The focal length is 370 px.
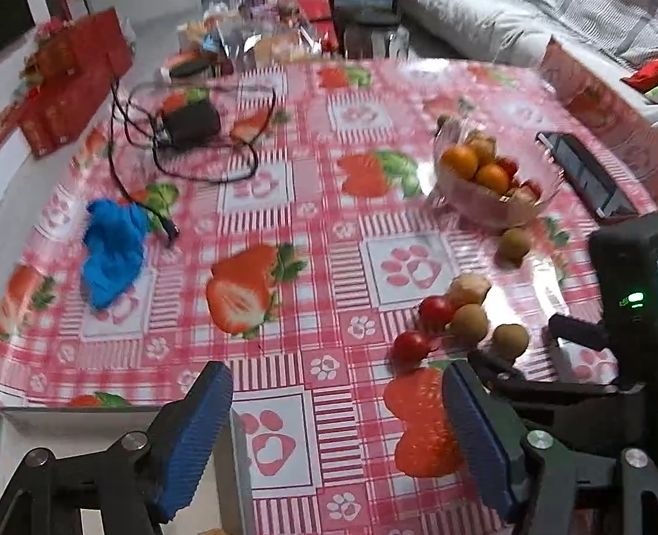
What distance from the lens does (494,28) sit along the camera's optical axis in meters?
1.189

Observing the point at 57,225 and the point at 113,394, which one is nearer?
the point at 113,394

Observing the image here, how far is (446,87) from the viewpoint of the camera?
1.581 ft

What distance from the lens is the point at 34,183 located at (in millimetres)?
1387

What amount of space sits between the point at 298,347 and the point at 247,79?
0.461 meters

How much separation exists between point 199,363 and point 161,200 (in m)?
0.198

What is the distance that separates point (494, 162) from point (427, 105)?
18.1 cm

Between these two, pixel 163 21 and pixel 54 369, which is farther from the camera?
pixel 163 21

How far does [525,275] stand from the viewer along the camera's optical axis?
0.901ft

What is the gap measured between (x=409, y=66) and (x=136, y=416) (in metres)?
0.601

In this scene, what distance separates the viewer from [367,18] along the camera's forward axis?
2.333 feet

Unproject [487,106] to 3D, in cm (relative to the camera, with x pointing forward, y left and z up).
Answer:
(45.0, -22.4, 23.1)

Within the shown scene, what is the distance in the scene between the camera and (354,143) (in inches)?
15.49

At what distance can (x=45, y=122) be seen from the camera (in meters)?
1.442

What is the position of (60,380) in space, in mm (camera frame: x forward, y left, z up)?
(236, 227, -94)

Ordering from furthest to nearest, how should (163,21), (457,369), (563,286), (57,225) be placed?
(163,21) > (57,225) > (563,286) > (457,369)

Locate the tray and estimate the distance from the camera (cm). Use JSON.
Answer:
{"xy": [241, 486], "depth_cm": 16.9}

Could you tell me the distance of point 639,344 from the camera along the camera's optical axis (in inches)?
3.72
